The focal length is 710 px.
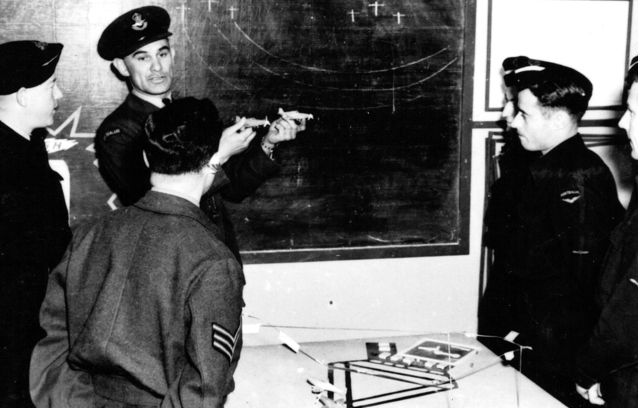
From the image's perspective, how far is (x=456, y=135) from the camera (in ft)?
10.5

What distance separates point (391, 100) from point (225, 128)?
753 mm

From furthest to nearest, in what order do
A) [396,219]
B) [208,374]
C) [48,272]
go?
[396,219]
[48,272]
[208,374]

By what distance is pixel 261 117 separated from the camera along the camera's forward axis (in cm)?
298

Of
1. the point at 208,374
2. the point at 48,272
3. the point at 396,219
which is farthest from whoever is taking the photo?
the point at 396,219

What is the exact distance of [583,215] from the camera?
251 centimetres

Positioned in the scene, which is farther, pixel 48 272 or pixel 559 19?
pixel 559 19

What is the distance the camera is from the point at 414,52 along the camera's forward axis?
122 inches

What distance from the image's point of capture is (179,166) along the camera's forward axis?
1674 mm

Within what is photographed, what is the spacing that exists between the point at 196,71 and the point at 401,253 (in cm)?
122

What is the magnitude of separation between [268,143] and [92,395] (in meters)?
1.38

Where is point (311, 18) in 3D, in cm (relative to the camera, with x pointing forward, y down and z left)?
(297, -78, 3)

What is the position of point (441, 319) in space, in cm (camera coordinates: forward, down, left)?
(336, 55, -58)

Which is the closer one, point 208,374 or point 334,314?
point 208,374

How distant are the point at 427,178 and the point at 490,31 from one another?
0.72 meters

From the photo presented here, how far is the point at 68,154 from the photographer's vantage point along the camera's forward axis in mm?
2860

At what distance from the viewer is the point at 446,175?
127 inches

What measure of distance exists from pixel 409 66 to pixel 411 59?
3 centimetres

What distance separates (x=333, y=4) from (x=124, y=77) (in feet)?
3.01

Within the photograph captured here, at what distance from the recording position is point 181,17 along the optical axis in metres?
2.86

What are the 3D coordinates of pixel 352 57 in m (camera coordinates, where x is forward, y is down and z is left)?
(3.03, -0.63, -0.14)

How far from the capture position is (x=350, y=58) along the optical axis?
3.03 m

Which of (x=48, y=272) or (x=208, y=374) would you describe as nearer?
(x=208, y=374)
